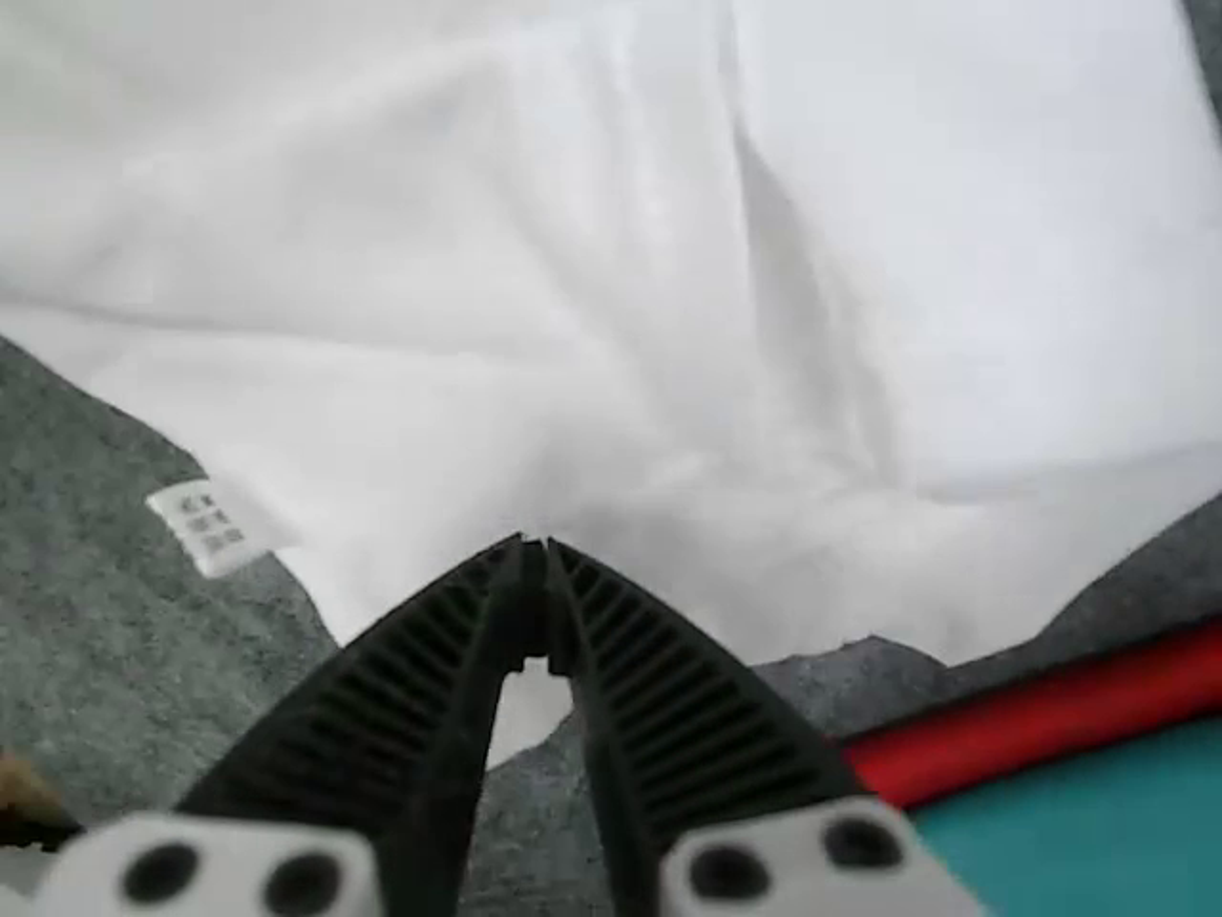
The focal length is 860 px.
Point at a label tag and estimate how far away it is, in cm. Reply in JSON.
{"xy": [205, 518], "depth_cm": 17.5}
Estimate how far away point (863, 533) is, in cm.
15.9
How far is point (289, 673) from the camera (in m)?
0.200
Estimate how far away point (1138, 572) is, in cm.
15.6
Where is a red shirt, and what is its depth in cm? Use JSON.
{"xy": [1072, 730], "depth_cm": 16.0}
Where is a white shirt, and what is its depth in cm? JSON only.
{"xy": [573, 249], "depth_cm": 13.7}
